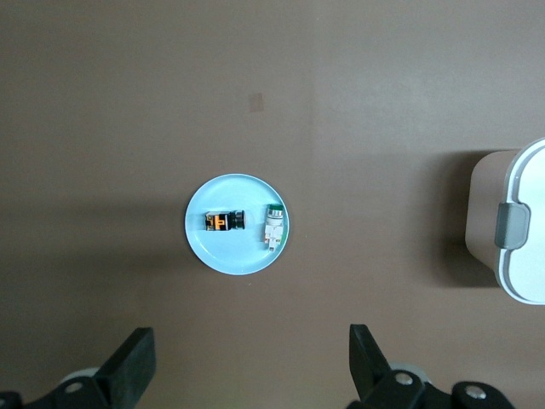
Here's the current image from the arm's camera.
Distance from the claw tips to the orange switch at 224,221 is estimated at 41.6 centimetres.
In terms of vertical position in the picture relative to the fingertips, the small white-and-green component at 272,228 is further up.
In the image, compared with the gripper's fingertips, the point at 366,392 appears lower.
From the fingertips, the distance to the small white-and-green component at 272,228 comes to 40.8 centimetres.
